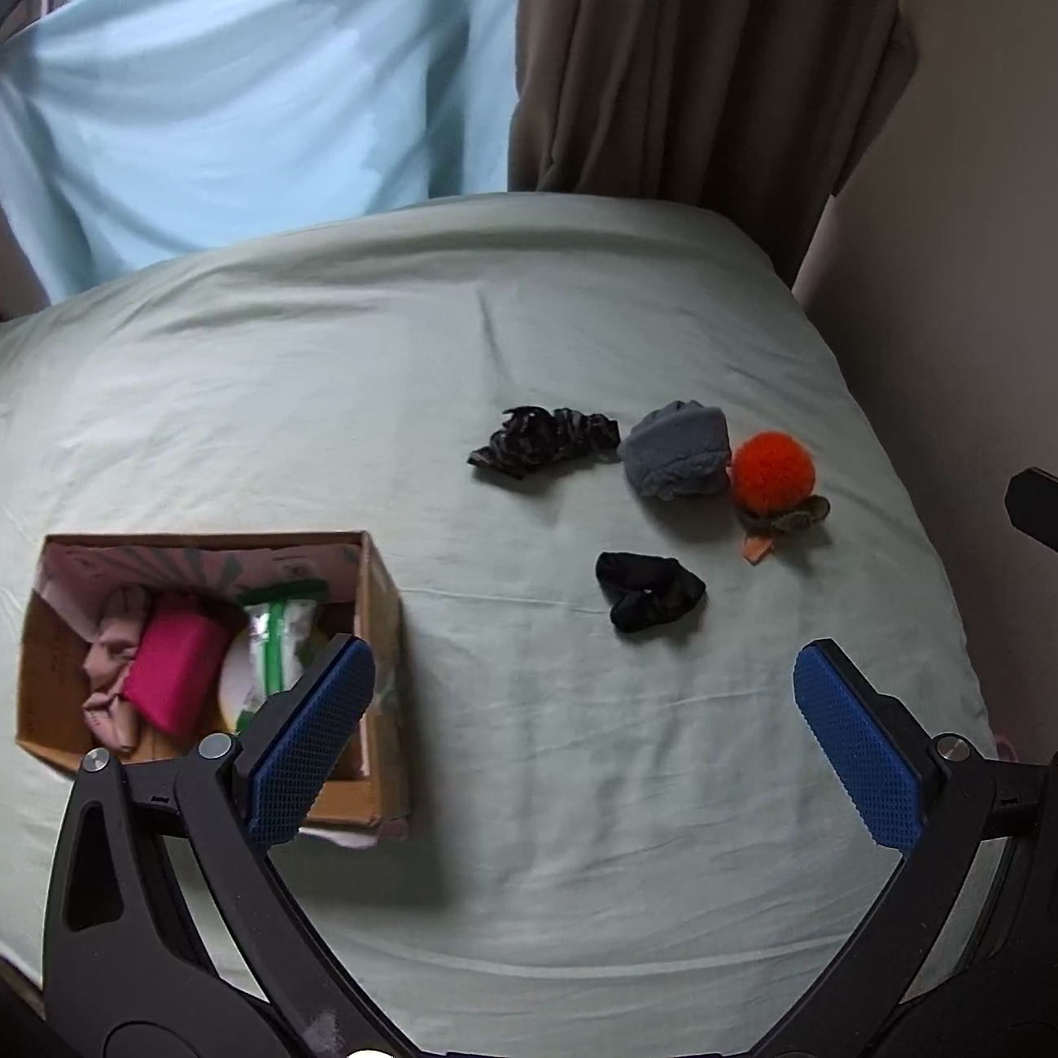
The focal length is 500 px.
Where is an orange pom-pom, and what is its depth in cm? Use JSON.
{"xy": [773, 475], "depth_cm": 36.9}
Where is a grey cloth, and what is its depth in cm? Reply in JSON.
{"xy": [674, 453], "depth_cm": 36.2}
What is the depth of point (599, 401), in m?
0.456
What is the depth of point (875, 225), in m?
0.582
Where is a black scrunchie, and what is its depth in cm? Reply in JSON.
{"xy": [651, 589], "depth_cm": 34.1}
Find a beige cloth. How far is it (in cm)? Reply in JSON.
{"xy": [732, 108], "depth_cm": 58.2}
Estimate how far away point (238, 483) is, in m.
0.368
